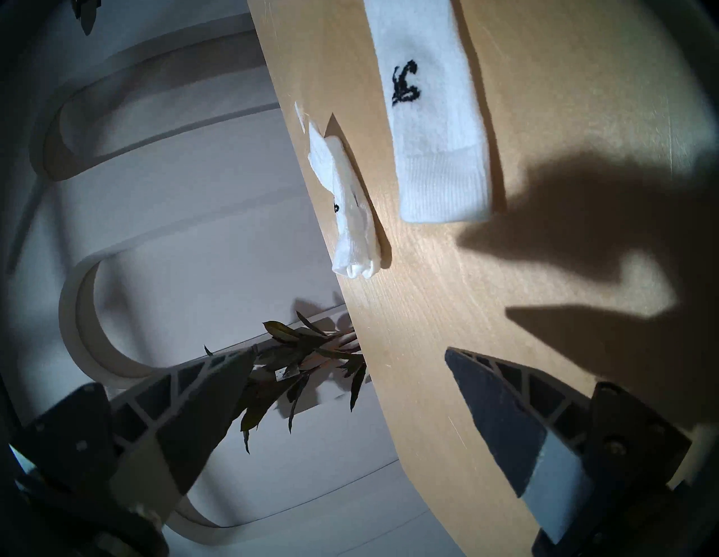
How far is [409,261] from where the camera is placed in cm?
20.8

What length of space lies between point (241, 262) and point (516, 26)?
5.843 ft

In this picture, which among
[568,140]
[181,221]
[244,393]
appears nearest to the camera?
[568,140]

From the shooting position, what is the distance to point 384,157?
189 mm

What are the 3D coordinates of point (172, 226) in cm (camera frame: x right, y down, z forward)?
(-102.5, -28.5, 144.9)

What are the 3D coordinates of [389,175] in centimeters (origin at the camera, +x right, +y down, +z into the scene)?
(2.5, -7.3, 19.3)

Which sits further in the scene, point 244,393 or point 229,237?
point 229,237

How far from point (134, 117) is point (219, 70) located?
0.638 m

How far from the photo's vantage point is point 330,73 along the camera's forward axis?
8.64 inches

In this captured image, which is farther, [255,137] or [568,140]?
[255,137]

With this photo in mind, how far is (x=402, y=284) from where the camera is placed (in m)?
0.234

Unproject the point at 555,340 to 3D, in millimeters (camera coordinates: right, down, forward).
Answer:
(86, 27, 107)

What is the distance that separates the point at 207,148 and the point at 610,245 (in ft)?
5.887

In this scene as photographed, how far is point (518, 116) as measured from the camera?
0.089 meters

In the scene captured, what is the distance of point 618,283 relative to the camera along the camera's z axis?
0.075m

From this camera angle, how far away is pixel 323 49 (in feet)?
0.700

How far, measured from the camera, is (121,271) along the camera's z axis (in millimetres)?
1496

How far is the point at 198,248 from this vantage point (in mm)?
1613

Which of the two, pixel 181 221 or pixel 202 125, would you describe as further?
pixel 202 125

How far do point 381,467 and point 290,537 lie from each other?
0.816 metres

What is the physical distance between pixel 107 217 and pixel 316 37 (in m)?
1.730

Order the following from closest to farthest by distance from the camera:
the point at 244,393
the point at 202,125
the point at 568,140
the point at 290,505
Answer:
the point at 568,140 < the point at 244,393 < the point at 202,125 < the point at 290,505

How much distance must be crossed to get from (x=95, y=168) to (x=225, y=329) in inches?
48.40
